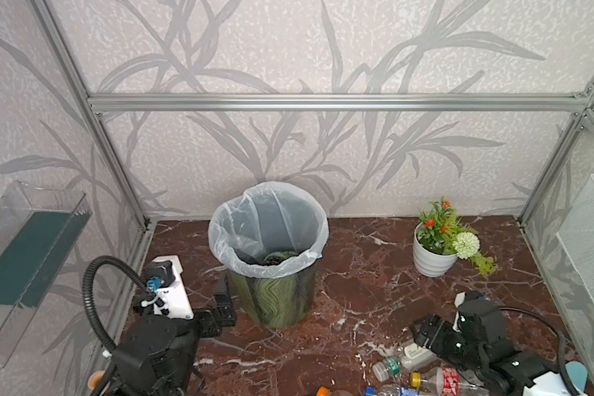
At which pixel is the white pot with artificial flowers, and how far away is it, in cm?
(441, 236), 99.5 cm
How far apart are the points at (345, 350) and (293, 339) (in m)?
0.128
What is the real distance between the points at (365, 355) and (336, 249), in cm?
33.5
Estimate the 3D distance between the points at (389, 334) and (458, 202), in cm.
51.1
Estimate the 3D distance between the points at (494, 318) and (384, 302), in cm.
42.7
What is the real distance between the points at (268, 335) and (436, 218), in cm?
50.5
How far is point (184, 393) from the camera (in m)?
0.521
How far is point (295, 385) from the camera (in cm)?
90.5
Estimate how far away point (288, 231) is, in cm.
98.6
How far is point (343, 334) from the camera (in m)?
0.982
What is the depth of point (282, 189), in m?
0.915
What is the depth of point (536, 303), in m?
1.046
